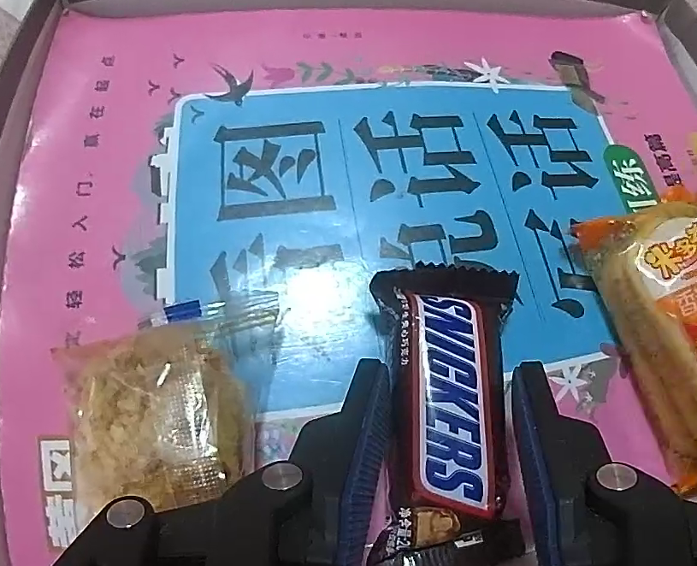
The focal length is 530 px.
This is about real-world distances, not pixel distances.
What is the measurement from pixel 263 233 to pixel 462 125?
0.271 feet

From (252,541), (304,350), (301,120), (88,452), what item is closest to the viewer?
(252,541)

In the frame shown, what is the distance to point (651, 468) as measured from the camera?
0.135m

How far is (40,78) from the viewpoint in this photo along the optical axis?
0.549 ft

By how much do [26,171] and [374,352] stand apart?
13.3 cm

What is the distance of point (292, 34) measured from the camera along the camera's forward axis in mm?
196

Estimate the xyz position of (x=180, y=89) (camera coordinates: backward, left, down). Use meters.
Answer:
(-0.179, 0.064, -0.069)

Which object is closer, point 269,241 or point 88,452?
point 88,452

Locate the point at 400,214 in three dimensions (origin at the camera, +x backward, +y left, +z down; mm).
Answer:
(-166, -16, -22)

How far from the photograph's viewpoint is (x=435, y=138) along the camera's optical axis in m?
0.179

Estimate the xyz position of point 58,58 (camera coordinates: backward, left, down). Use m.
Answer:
(-0.173, 0.120, -0.083)

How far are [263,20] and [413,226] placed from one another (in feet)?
0.364

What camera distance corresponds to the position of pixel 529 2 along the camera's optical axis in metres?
0.212

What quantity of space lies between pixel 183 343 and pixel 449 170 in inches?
4.16

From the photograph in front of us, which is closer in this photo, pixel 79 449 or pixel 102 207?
pixel 79 449

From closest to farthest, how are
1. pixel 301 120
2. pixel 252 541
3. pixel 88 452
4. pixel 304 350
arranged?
pixel 252 541 → pixel 88 452 → pixel 304 350 → pixel 301 120

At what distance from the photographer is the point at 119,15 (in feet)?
0.616

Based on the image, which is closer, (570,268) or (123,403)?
(123,403)

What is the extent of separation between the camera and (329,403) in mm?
140

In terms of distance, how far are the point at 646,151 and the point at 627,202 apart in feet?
0.105

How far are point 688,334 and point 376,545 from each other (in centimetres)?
10.4

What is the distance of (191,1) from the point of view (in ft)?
0.628

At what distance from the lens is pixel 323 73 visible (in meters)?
0.189
